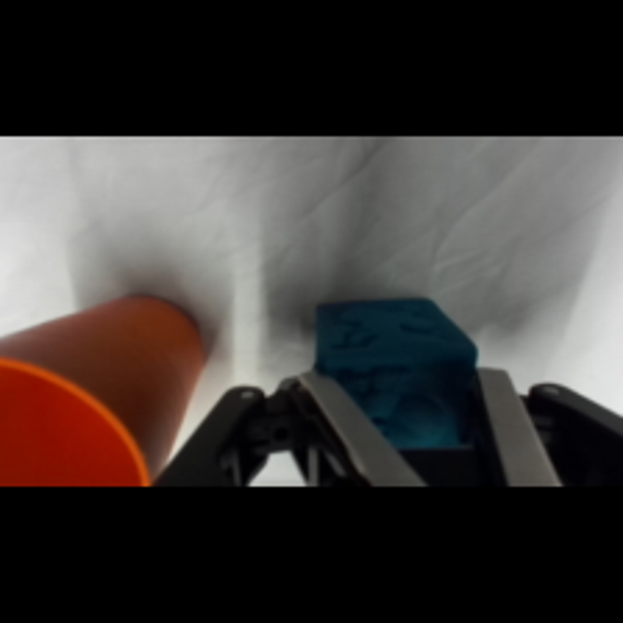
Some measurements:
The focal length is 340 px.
distance camera to pixel (196,371) - 16 cm
sensor-to-orange cup at (104,382) distance - 10 cm
extra camera distance pixel (45,421) compared to pixel (31,332) - 4 cm
pixel (426,282) z distance from camera - 15 cm
pixel (93,401) camera range - 9 cm
distance from camera to pixel (304,301) - 16 cm
pixel (585,382) depth - 17 cm
